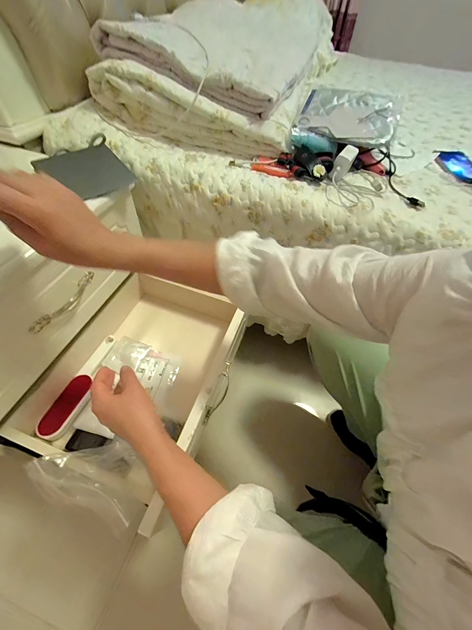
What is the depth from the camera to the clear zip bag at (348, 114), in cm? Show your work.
Edge pixels: (302, 108), (397, 127)
Real span across the line of sight ≈ 21.8 cm
Span in the image = √((397 − 302)² + (127 − 108)²) = 97 px
Focal length ≈ 250 px
Depth = focal length × real span ÷ span in the image = 250 × 21.8 ÷ 97 = 56.2 cm
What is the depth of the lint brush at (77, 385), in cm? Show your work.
Edge pixels: (115, 340), (40, 438)
Real span across the line of sight ≈ 26.9 cm
Span in the image = √((115 − 40)² + (438 − 340)²) = 123 px
Depth = focal length × real span ÷ span in the image = 250 × 26.9 ÷ 123 = 54.7 cm
